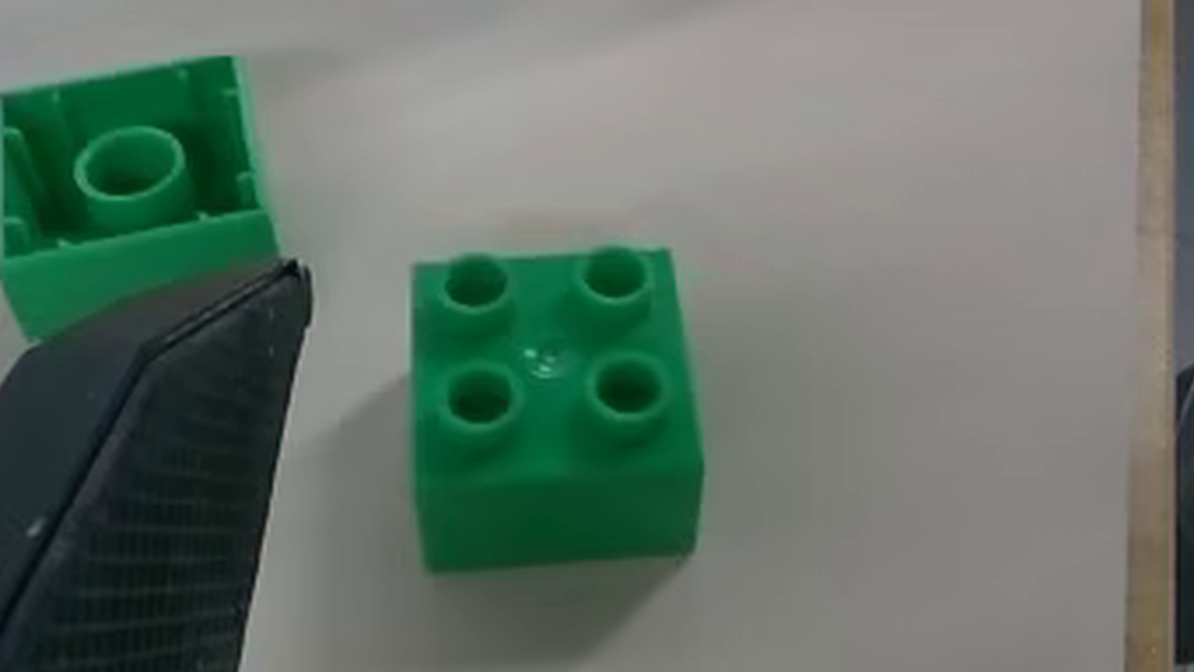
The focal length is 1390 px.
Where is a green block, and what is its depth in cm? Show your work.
Pixel: (554, 407)
Edge pixels: (542, 258), (564, 558)
Size in the image = sqrt((564 - 542)^2 + (558 - 258)^2) = 301 px
Real size: about 3.6 cm
Distance from the camera = focal length * real size / size in the image = 1390 * 3.6 / 301 = 16.6 cm
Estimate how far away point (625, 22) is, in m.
0.230
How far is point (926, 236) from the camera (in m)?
0.201
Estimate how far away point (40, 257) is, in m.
0.164
